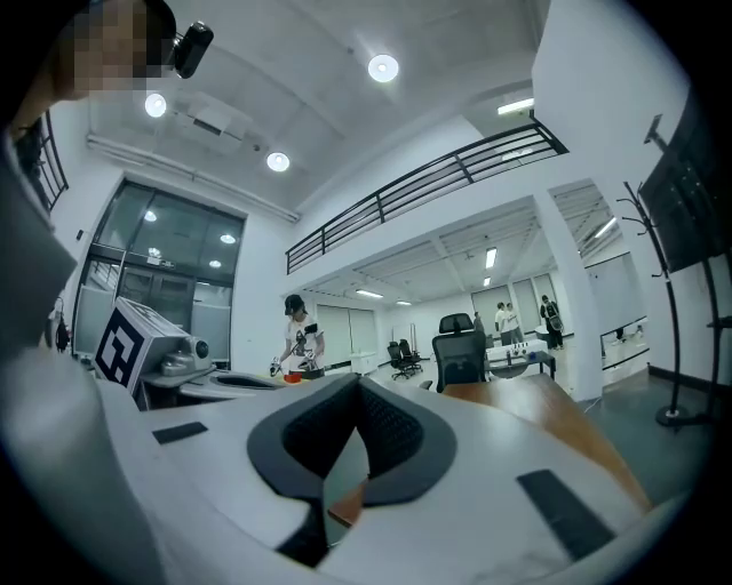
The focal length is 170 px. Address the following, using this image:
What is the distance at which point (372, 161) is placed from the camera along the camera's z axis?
11.339 feet

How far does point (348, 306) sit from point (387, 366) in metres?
2.826

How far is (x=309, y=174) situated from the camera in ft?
14.020

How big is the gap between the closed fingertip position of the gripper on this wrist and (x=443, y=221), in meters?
2.455

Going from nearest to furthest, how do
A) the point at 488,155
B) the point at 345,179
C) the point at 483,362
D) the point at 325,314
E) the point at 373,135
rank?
the point at 483,362 → the point at 488,155 → the point at 373,135 → the point at 345,179 → the point at 325,314

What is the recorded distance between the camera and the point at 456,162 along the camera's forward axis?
2157 mm

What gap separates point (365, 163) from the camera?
3.543m

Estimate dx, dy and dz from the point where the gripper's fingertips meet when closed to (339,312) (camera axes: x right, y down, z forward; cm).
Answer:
(-78.6, 74.2, 611.1)

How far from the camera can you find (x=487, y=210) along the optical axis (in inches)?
69.31

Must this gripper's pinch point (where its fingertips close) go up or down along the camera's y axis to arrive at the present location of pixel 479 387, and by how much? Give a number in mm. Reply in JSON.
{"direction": "down", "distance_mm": 483}

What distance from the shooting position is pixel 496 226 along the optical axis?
247.3 centimetres

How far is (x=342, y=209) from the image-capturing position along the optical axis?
3717mm

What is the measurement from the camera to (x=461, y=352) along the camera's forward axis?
1.468 metres

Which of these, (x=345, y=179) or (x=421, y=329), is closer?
(x=345, y=179)

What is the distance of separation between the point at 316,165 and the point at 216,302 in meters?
4.321

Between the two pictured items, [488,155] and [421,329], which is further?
[421,329]

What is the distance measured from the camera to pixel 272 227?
4.602m

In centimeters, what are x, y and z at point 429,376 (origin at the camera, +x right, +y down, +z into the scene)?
(195.7, 245.4, 445.5)

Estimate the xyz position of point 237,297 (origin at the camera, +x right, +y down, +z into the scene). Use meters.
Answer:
(-2.906, 0.164, 3.572)

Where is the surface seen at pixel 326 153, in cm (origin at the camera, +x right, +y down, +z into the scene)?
(-87.9, -351.9, 371.2)

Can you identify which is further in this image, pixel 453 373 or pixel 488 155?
pixel 488 155

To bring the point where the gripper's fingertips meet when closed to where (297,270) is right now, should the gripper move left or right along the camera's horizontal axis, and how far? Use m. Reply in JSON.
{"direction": "left", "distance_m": 1.503}

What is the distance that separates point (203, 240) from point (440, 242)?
5310 millimetres

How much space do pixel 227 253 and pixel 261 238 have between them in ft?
3.281

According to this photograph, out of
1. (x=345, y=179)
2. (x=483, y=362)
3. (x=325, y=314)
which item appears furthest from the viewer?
(x=325, y=314)

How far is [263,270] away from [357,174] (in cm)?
338.6

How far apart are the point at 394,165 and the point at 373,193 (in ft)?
2.805
